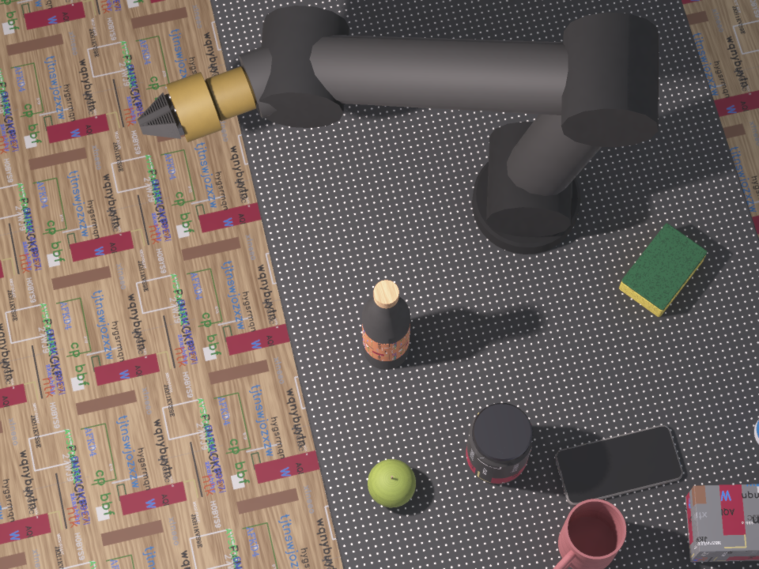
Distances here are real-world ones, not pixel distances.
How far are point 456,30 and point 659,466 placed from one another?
0.668 meters

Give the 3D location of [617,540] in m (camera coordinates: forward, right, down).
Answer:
(2.297, 0.296, 0.319)

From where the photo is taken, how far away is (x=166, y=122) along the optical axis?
227.0 centimetres

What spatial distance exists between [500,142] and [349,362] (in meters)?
0.346

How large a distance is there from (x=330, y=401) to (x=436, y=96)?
45.0cm

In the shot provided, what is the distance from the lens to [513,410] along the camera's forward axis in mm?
2260

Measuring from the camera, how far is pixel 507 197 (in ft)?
7.668

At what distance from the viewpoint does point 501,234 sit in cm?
242.8

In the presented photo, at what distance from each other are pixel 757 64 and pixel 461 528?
129.9 cm

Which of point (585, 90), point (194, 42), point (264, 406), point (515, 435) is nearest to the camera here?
point (585, 90)

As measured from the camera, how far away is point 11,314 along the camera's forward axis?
3.132 meters

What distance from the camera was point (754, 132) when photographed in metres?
3.236

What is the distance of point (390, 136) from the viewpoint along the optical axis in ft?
8.239

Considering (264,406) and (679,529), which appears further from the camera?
(264,406)

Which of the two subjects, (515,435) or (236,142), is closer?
(515,435)

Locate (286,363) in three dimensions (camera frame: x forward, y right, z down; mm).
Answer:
(3104, -156, 133)

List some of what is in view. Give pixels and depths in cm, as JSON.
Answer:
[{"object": "sponge", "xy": [662, 269], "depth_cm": 241.1}, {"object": "jar", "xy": [499, 443], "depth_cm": 224.7}]

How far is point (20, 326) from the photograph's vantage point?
3.126 metres
